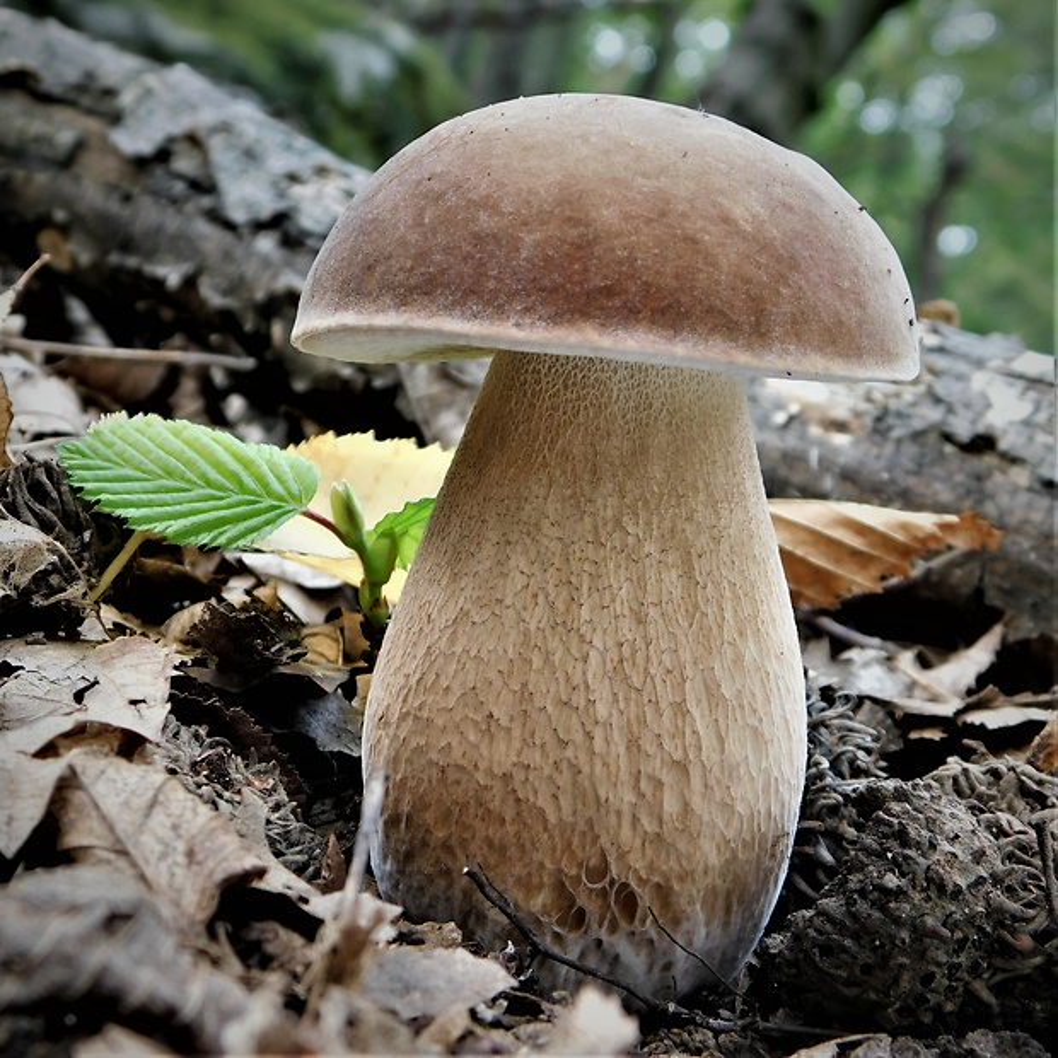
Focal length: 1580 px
Query: How much distance separates the camera from the thin stick at (623,987)? Reply in plain English.
Result: Depth: 0.237 meters.
Query: Need depth of the mushroom at (601,519) from the camera. Reply in plain English.
Result: Its depth is about 0.253 meters.
Query: Taking depth into account, what's the distance between the thin stick at (623,987) and the surface at (622,866)? Reply in plain English.
Result: roughly 0.020 meters
Query: The surface at (43,823) and the surface at (584,427): which one is nearer to the camera? Reply in plain English.
Result: the surface at (43,823)
Query: How far is the mushroom cap at (610,248) from me, looking through this camera? Reply in plain English.
Result: 0.220 meters from the camera.
Query: Range to the surface at (782,325)? Reply in plain English.
Result: The surface at (782,325) sits about 0.223 meters away.
